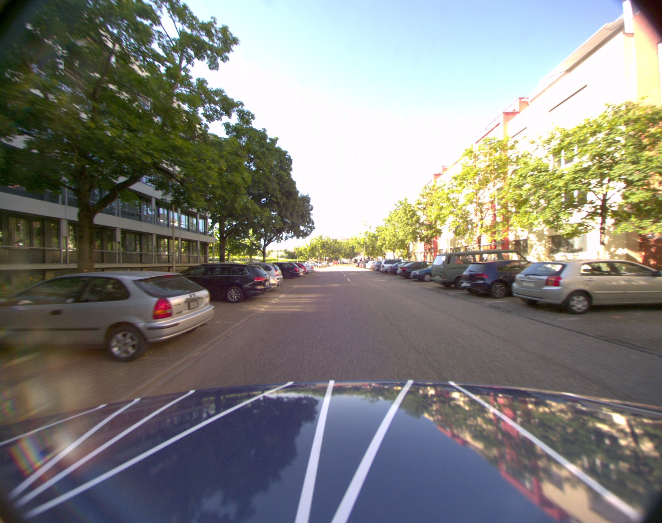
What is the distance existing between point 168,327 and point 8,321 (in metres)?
2.21

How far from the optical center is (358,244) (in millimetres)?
59884

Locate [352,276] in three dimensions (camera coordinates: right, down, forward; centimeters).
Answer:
(203, 128, 2333)

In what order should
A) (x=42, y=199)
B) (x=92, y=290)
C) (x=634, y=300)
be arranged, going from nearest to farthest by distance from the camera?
(x=92, y=290) → (x=634, y=300) → (x=42, y=199)

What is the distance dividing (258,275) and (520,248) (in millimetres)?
25929

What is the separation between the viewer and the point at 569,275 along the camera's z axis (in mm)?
6242

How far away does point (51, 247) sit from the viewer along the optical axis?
50.3 feet

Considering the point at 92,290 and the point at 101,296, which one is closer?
the point at 92,290

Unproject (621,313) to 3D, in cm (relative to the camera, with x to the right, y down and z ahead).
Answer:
(810, 139, 650)

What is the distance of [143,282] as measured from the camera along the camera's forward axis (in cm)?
417

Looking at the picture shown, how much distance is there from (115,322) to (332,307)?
19.6ft

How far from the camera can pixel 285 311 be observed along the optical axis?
26.2 feet

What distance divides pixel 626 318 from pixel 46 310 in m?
12.6

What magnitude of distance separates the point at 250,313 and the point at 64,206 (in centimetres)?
1889

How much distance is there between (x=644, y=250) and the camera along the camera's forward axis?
13684mm

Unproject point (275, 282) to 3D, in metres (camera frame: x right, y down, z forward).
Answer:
(-2.86, 0.94, 11.78)

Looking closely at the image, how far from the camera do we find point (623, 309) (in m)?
6.10

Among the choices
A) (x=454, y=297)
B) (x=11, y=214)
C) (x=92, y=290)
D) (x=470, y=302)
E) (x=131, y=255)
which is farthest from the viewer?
(x=131, y=255)

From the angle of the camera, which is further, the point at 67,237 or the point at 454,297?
the point at 67,237

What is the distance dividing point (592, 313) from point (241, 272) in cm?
1111

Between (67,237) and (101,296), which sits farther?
(67,237)

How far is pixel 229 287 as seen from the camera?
27.9 feet

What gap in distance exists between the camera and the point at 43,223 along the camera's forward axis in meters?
14.9
